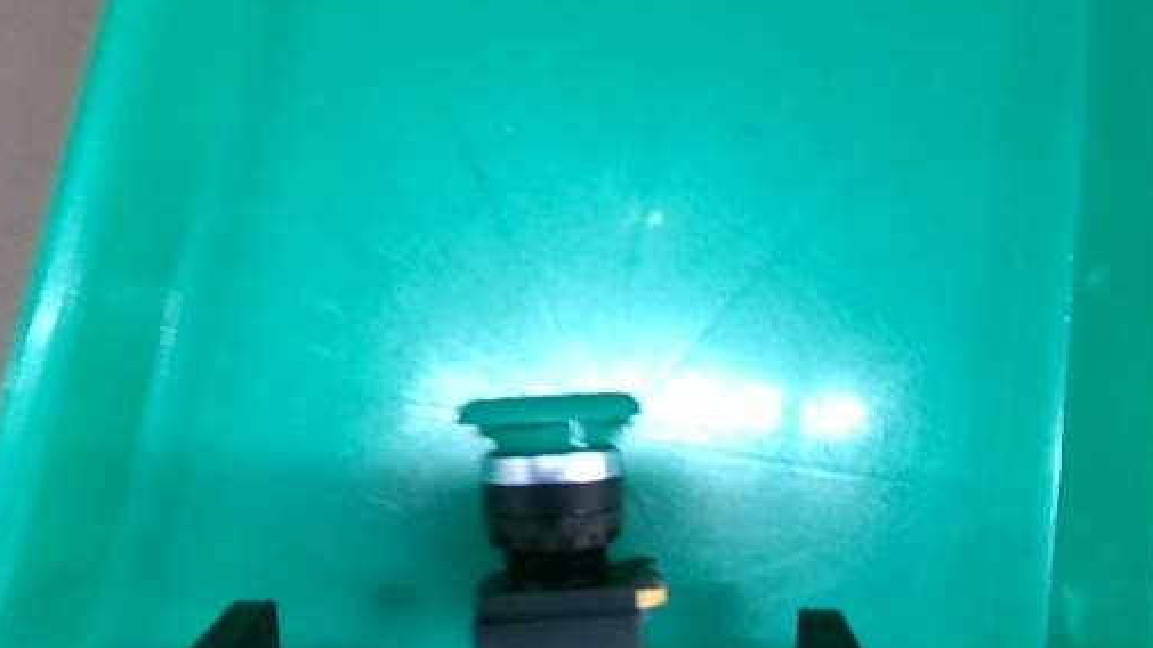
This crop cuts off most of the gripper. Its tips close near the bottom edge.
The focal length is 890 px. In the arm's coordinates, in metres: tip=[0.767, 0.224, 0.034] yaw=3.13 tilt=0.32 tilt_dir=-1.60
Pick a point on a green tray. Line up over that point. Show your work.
Green tray: pixel (772, 99)
Where the gripper would land: (547, 626)
Error right in the image ≈ 0.054 m
Error up in the image ≈ 0.121 m
Image right, in the arm's axes = (cos(yaw), sin(yaw)) = (cos(3.13), sin(3.13)) = (-1.000, 0.012)
Image up, in the arm's axes = (-sin(yaw), cos(yaw)) = (-0.012, -1.000)
Move = error right * image right + error up * image up = 0.054 * (-1.000, 0.012) + 0.121 * (-0.012, -1.000) = (-0.055, -0.120) m
Target = tip + move = (0.767, 0.224) + (-0.055, -0.120) = (0.712, 0.104) m
Length of the move = sqrt((-0.055)^2 + (-0.120)^2) = 0.132 m
Lined up to begin with (within 0.02 m)? 0.132 >= 0.02, so no
